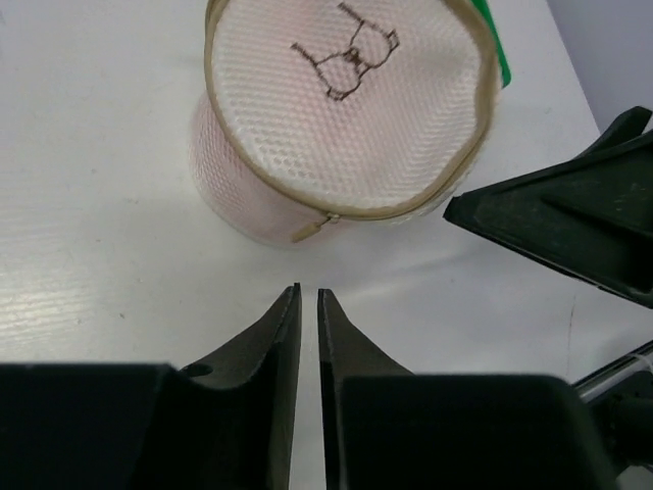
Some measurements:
excess range of the spot at (73, 160) relative to the spot at (301, 184) = 6.3 cm
the spot at (301, 184) to the spot at (73, 160) straight line = 17.1 cm
camera depth of the spot at (268, 41) = 20.7 cm
the spot at (378, 120) distance to camera = 21.6 cm
the spot at (177, 186) depth estimate = 29.3 cm
estimated depth of the spot at (411, 16) = 21.7 cm
